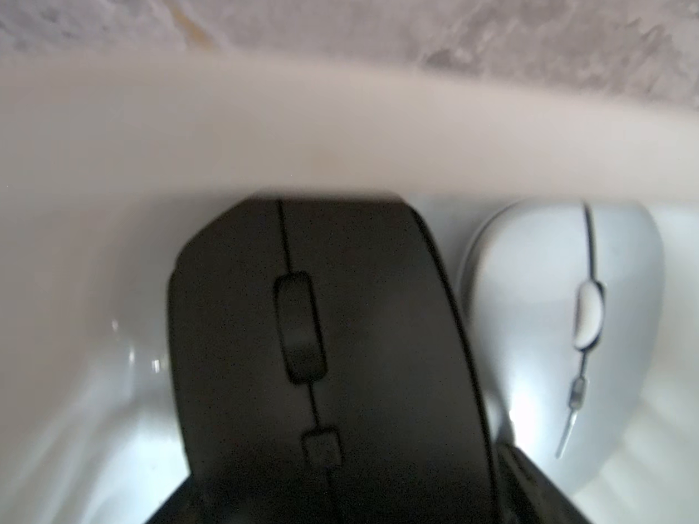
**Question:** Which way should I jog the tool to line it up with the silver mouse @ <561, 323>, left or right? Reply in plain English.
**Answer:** Pretty sure it's right.

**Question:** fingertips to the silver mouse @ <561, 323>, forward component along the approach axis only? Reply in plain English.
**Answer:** 0.8 centimetres from the fingertips.

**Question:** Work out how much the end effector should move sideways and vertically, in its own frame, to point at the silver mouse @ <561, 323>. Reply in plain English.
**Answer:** The gripper should go 4.6 centimetres right and 3.4 centimetres up.

